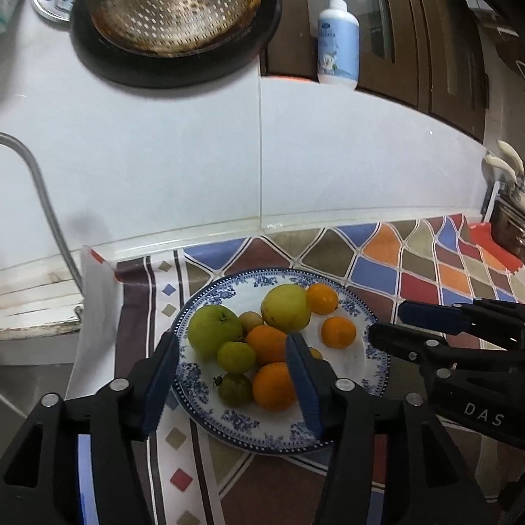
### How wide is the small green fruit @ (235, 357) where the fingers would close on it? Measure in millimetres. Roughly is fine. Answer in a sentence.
The small green fruit @ (235, 357) is roughly 30 millimetres across.

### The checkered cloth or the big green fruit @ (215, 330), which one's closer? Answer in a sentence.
Comparing how far the big green fruit @ (215, 330) and the checkered cloth are from the camera, the nearer is the big green fruit.

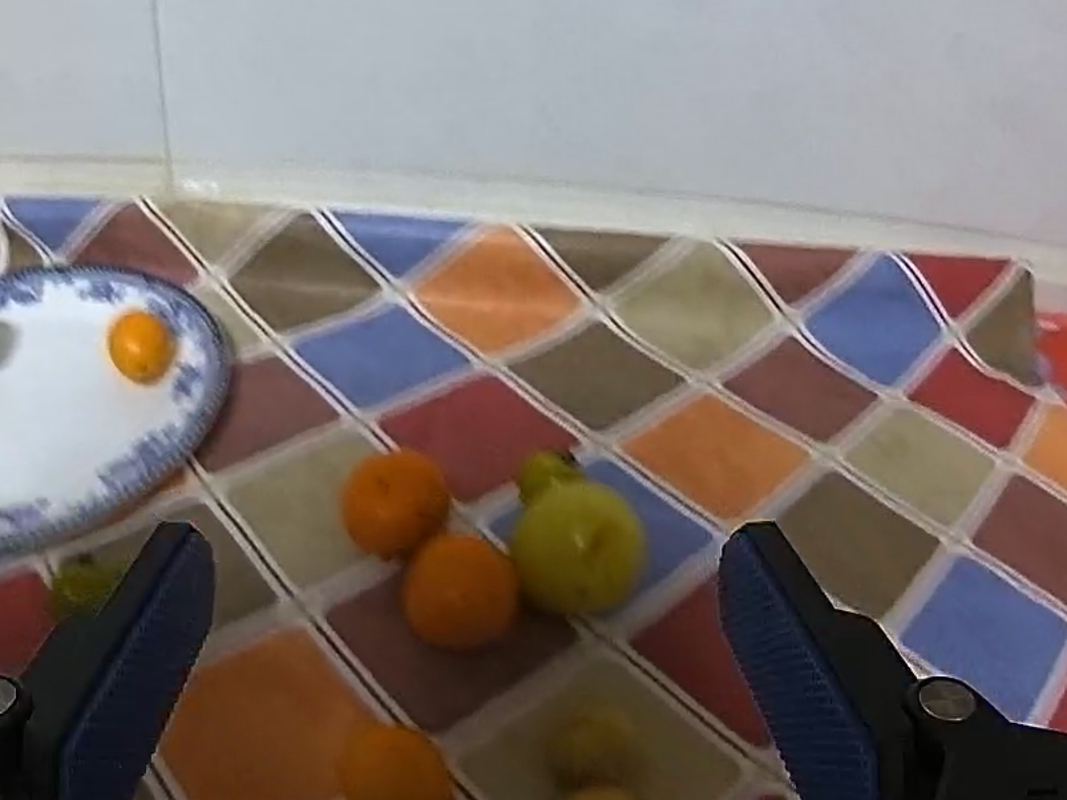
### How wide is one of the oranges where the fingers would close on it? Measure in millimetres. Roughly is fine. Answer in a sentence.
One of the oranges is roughly 40 millimetres across.

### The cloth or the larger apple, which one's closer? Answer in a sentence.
Comparing how far the larger apple and the cloth are from the camera, the nearer is the larger apple.

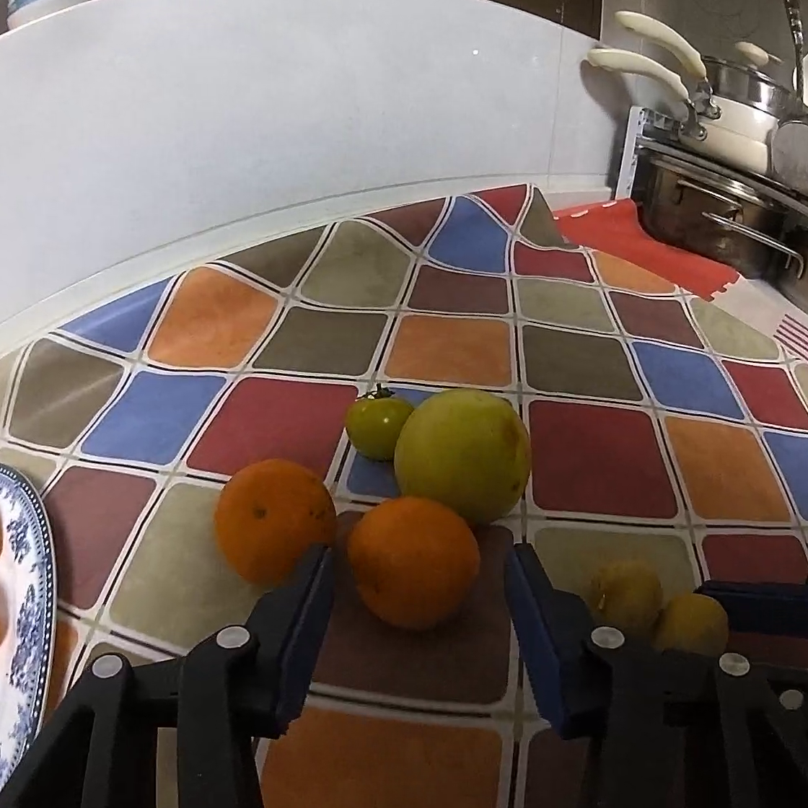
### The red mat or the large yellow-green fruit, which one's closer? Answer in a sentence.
Comparing how far the large yellow-green fruit and the red mat are from the camera, the nearer is the large yellow-green fruit.

